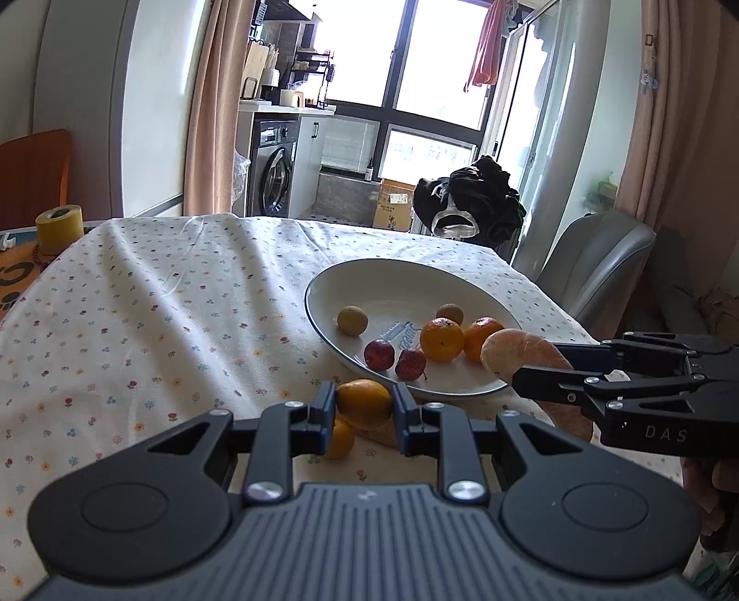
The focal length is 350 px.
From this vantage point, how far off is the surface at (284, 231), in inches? approx. 20.2 in
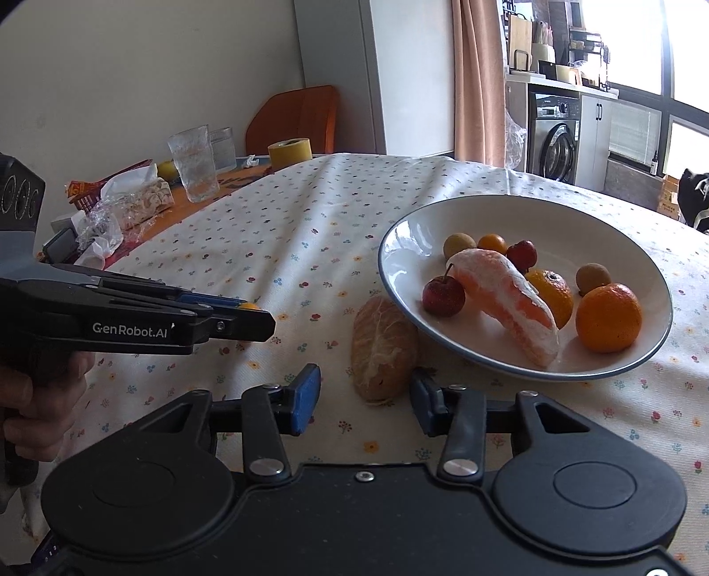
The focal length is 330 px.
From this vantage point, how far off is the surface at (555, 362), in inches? approx. 6.4 in
